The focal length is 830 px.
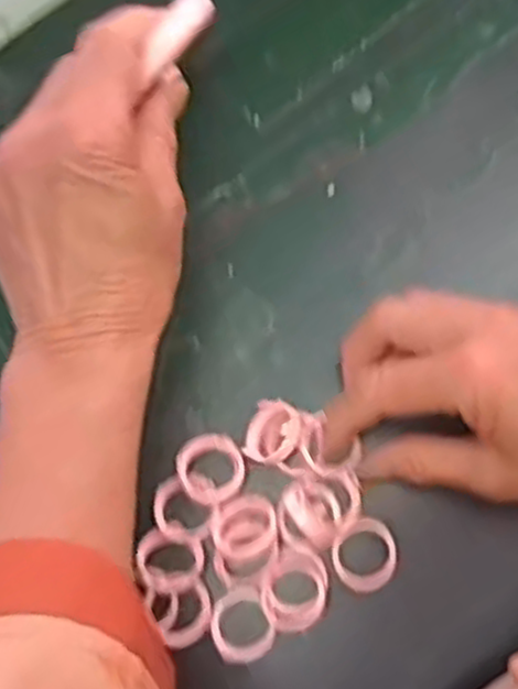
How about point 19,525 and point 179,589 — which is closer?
point 19,525

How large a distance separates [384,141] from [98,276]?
16.7 cm

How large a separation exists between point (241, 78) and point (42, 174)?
5.88 inches

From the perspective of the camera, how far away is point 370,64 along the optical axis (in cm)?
40.6

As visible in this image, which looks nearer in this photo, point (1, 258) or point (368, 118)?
point (1, 258)

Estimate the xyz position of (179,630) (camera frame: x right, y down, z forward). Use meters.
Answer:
(-0.033, 0.120, 0.363)

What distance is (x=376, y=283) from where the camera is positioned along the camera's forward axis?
15.27 inches

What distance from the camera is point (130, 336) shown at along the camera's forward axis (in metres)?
0.311

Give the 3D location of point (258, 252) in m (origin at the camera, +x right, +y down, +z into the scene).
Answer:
(0.000, -0.044, 0.396)

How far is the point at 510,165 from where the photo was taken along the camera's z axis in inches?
15.24

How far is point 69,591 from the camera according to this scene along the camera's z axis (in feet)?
0.913

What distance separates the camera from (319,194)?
0.398 m

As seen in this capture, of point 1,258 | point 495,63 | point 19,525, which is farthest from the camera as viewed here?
point 495,63

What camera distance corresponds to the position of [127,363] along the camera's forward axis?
0.311 m

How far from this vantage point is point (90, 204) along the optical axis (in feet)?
0.981

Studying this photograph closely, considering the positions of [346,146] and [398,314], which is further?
[346,146]

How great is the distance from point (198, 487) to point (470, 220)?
0.175 meters

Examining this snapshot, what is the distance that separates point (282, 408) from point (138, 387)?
7.4 centimetres

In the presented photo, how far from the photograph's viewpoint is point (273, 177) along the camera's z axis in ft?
1.319

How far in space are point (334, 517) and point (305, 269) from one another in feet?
0.379

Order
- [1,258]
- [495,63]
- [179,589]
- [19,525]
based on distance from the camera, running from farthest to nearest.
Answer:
[495,63] → [179,589] → [1,258] → [19,525]

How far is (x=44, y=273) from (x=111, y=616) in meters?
0.121

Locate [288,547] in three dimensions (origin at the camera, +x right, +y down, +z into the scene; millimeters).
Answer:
(13, 87, 360)
